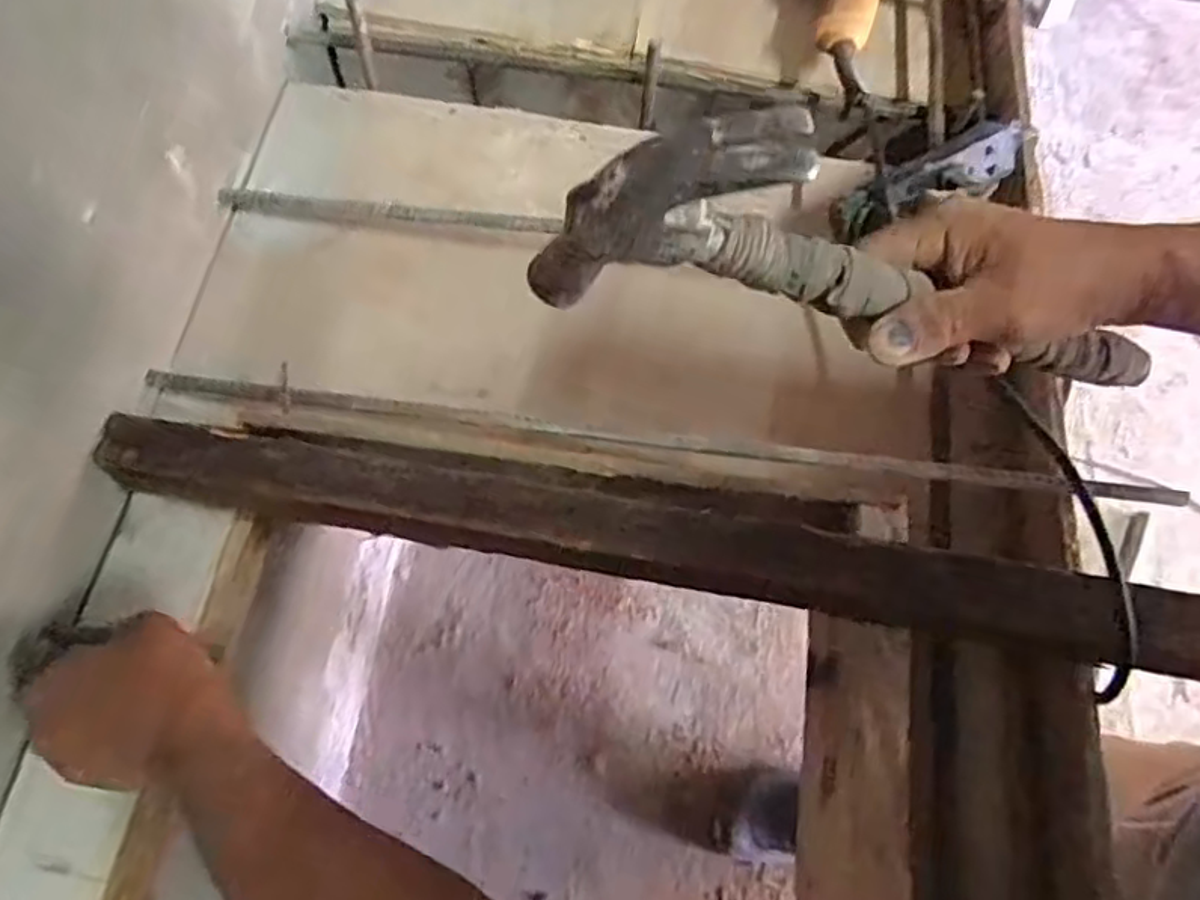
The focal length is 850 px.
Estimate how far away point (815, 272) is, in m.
0.369
